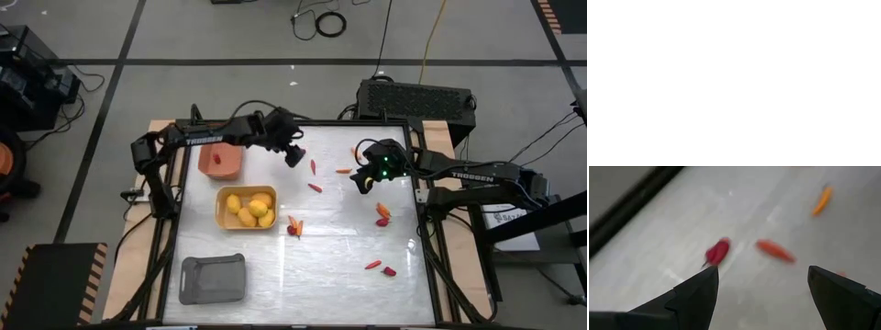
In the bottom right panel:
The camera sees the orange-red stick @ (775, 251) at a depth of 245 mm.
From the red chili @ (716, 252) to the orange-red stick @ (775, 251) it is 78 mm.
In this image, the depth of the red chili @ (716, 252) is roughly 235 mm.
